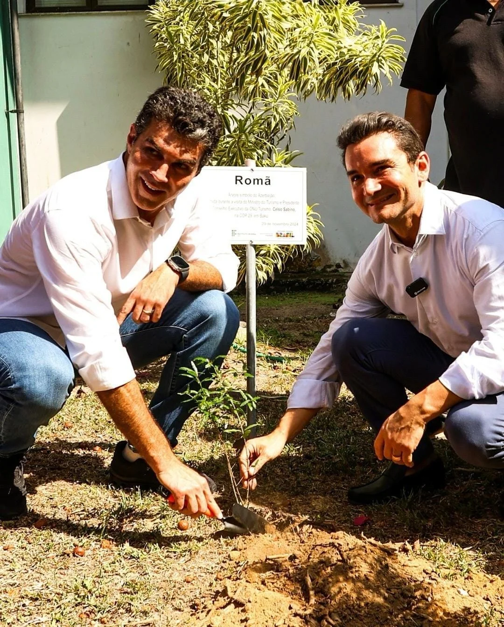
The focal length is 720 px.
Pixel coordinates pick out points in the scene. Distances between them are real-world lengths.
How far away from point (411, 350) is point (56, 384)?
154 cm

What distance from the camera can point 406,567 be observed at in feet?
8.64

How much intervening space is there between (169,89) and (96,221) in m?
0.63

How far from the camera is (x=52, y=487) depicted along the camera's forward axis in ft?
11.5

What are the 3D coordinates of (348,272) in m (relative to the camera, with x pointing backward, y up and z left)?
(-8.98, 0.52, -1.20)

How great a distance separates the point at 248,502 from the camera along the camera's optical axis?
3.22m

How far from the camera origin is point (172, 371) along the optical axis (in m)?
3.36

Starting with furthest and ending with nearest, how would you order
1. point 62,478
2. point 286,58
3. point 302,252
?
point 302,252 → point 286,58 → point 62,478

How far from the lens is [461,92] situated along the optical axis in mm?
3523

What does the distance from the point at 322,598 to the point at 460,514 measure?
3.24 ft

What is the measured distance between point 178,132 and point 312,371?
1.20 metres

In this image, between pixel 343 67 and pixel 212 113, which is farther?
pixel 343 67

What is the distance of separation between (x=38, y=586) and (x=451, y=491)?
1871mm

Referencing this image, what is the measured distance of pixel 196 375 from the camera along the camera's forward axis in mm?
2916

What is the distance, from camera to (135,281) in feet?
10.5

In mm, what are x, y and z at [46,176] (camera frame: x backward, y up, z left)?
(-8383, 1594, 2397)

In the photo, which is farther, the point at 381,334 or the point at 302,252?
the point at 302,252

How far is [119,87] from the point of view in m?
8.20

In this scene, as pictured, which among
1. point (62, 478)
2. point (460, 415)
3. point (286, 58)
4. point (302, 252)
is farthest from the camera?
point (302, 252)

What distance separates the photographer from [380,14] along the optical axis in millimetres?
8375

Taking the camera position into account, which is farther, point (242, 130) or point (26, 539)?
point (242, 130)

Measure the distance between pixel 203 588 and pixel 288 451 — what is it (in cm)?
132

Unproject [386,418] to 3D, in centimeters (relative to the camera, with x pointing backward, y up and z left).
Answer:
(-324, -48, -61)
